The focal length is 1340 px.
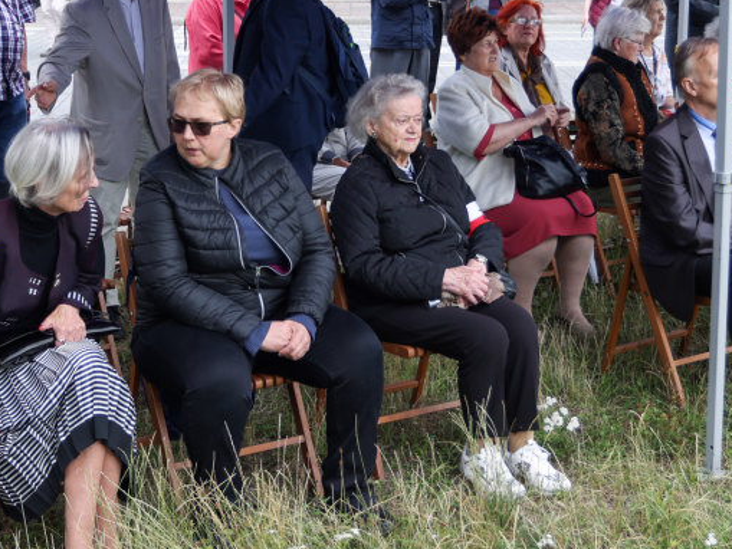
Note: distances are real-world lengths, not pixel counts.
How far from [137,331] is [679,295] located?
2.06 m

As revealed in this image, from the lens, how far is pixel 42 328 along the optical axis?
155 inches

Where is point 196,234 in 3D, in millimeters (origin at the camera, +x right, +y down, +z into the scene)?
(-526, -123, 4165)

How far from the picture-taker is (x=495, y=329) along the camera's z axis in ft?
14.4

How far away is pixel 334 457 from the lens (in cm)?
420

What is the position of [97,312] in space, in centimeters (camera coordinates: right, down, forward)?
(-84, 12, 423)

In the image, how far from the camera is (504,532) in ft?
12.7

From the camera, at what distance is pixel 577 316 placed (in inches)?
233

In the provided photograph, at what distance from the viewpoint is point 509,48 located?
6.14 metres

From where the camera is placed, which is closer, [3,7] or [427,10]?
[3,7]

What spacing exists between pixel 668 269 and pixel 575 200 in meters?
0.82

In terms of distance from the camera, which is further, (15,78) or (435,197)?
(15,78)

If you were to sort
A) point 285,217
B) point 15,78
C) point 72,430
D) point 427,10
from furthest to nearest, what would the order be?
point 427,10, point 15,78, point 285,217, point 72,430

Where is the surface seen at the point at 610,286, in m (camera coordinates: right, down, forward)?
(1.16, 0.06, 6.39)

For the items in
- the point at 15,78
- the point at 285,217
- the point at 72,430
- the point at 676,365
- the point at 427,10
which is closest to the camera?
the point at 72,430

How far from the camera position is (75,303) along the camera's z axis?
13.3ft

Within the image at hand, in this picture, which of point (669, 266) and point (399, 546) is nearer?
point (399, 546)

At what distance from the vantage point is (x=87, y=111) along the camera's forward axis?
617 cm

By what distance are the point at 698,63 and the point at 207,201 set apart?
2.10 meters

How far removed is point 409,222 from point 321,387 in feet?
2.49

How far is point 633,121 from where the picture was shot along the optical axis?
6202 mm

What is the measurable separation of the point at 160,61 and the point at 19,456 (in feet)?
9.49

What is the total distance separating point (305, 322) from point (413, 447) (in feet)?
2.55
